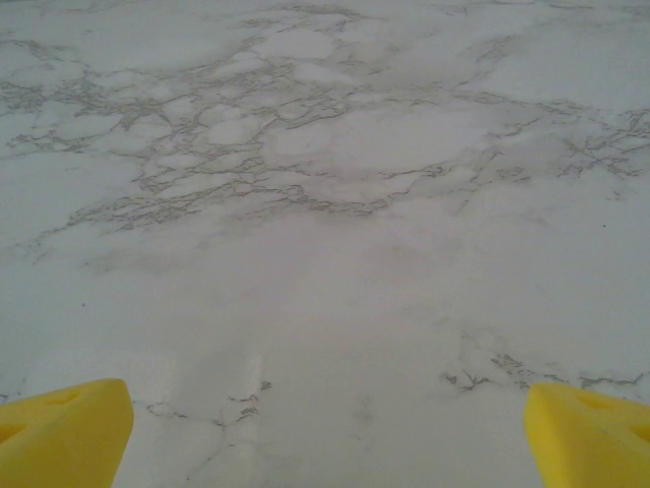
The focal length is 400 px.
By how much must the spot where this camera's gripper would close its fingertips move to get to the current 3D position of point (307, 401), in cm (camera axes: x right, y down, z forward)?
(-0.7, 1.8, 4.7)

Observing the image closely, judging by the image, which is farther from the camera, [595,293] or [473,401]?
[595,293]

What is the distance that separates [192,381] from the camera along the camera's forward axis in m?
0.147

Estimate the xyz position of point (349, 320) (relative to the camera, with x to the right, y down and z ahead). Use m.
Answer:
(0.010, 0.029, 0.157)

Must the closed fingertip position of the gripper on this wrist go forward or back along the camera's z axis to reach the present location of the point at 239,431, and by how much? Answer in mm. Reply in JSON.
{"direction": "forward", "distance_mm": 43}

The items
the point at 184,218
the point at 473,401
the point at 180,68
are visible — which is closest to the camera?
the point at 473,401

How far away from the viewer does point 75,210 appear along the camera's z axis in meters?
0.202

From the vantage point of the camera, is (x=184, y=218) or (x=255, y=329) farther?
(x=184, y=218)

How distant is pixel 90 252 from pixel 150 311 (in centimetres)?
4.9

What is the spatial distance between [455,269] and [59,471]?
0.472 feet

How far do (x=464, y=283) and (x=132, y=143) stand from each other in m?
0.196

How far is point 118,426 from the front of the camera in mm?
90

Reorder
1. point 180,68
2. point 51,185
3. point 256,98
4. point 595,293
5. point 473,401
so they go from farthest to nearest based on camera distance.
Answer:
point 180,68
point 256,98
point 51,185
point 595,293
point 473,401

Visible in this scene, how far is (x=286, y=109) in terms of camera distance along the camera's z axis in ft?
0.786

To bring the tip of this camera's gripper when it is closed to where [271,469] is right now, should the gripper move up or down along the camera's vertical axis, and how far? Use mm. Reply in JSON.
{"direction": "down", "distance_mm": 36}

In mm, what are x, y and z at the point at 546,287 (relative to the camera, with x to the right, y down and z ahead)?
(89, 16, 160)

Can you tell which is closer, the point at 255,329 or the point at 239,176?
the point at 255,329

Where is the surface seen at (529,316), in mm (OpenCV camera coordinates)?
(79, 27, 153)

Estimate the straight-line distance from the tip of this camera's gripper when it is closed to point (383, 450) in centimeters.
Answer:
5.1

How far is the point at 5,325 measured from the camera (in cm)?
16.6

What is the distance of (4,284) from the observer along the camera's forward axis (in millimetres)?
179

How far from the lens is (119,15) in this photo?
0.331 metres

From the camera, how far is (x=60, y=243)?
0.190 metres

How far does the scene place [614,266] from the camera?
16.3 centimetres

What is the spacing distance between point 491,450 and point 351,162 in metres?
0.143

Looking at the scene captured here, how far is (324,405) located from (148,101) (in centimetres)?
22.0

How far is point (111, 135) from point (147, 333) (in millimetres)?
139
